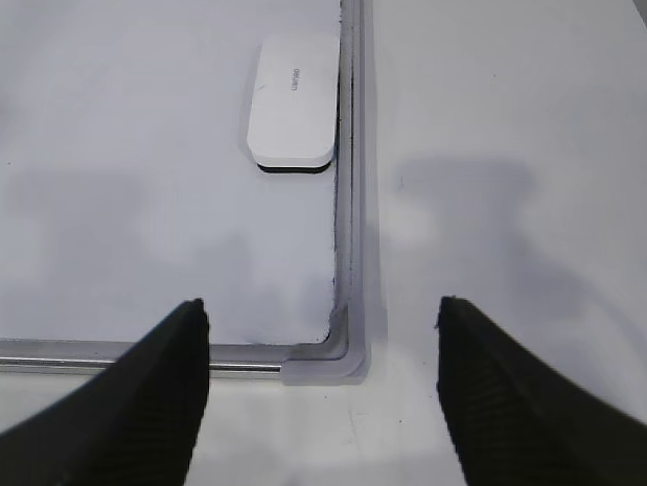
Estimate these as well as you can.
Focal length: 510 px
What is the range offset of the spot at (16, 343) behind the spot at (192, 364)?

about 19.5 centimeters

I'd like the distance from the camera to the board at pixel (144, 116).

about 40.4 centimeters

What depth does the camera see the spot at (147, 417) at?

about 8.5 centimeters

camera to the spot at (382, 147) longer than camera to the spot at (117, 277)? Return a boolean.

true

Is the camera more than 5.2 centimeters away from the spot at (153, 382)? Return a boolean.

true

